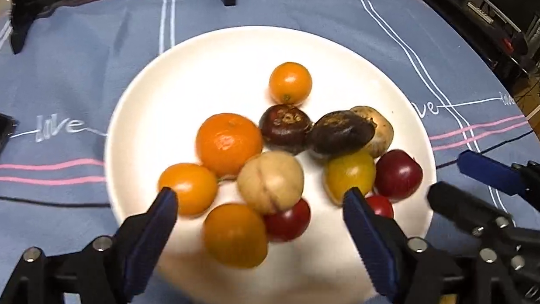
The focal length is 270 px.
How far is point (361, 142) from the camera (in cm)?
16.9
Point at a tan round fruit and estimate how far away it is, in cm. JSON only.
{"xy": [270, 182], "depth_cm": 13.9}
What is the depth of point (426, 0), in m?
0.974
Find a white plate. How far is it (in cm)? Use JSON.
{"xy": [181, 69], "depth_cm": 23.2}
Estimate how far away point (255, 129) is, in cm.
18.0
